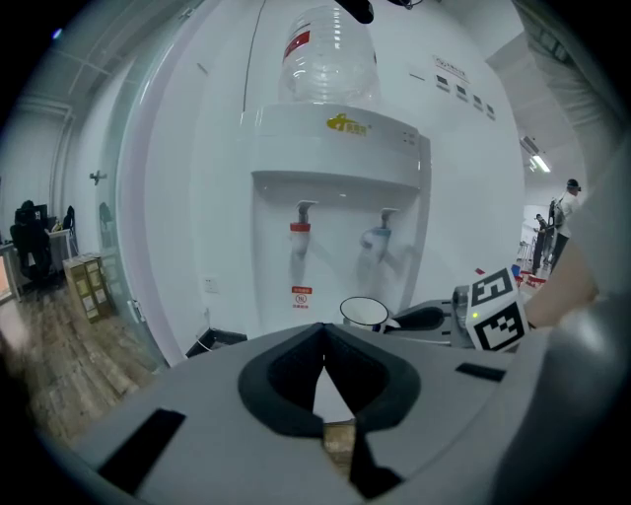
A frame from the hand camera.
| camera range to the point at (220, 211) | 0.509 m |
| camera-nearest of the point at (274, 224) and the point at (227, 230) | the point at (274, 224) |
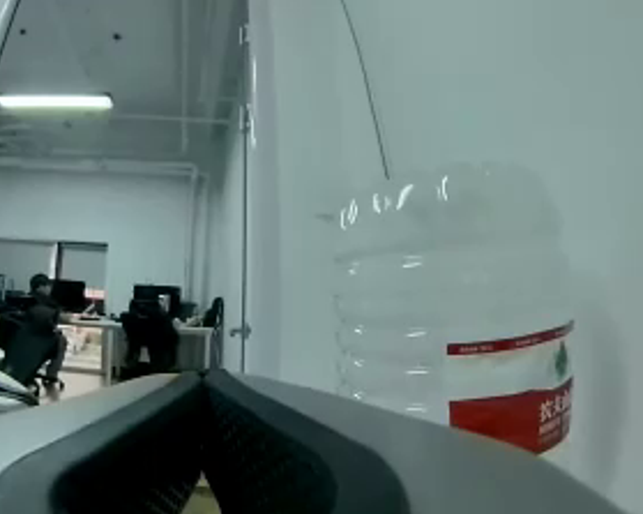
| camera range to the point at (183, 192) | 4.295 m |
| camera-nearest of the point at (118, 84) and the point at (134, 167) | the point at (118, 84) |
